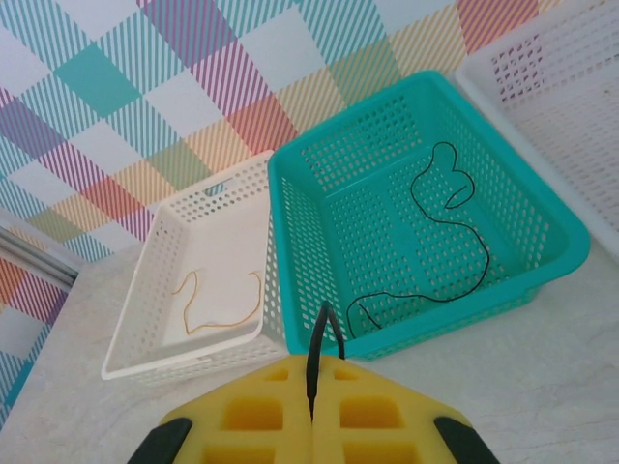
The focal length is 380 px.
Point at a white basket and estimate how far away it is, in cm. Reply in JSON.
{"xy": [209, 231], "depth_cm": 71.1}
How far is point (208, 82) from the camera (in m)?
0.546
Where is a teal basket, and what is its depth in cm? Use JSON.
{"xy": [413, 221], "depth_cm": 49.5}
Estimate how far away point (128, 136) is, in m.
0.619
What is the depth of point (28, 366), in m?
0.795
